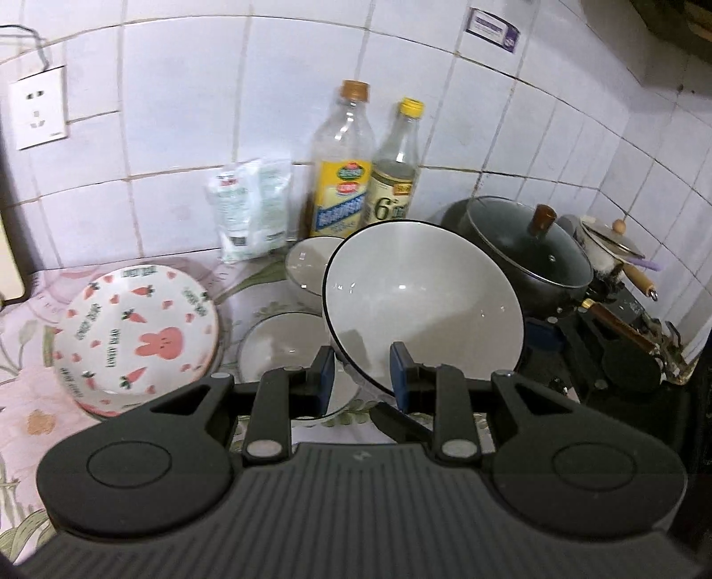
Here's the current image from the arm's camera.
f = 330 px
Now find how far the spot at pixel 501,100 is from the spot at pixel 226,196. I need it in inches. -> Approximately 19.1 inches.
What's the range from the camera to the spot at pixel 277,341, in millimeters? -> Approximately 348 millimeters.
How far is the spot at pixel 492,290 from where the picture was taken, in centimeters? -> Approximately 20.1 centimeters.
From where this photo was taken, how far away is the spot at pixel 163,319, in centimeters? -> Approximately 33.4 centimeters.
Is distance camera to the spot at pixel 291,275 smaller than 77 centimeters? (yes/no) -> Yes.
